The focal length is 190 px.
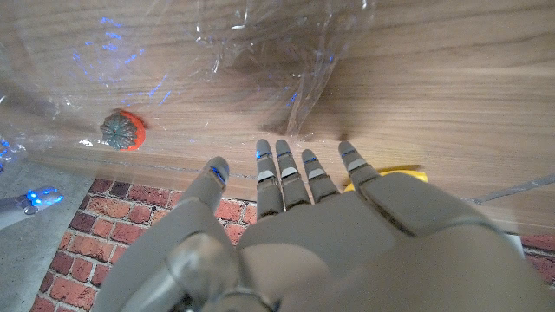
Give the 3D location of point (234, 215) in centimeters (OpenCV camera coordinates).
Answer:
(-13.0, 16.7, 64.7)

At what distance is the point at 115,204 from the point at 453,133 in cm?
99.9

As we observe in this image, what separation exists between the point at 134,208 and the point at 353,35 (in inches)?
35.18

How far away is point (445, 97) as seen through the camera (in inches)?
5.16

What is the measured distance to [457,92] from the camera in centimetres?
12.5

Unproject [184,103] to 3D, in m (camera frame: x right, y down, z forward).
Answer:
(-0.087, -0.052, 0.189)

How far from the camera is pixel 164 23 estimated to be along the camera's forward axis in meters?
0.118

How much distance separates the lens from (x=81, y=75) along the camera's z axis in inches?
7.01

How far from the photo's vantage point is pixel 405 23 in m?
0.096

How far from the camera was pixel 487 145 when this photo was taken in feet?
0.556

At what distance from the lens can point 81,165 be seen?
0.610 m

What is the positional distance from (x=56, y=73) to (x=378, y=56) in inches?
10.82

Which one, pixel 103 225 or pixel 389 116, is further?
pixel 103 225

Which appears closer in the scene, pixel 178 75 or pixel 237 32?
pixel 237 32

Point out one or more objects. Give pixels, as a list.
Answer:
- banana (421, 175)

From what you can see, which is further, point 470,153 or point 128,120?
point 128,120

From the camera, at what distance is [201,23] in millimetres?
114

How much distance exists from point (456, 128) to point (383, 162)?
0.081 meters
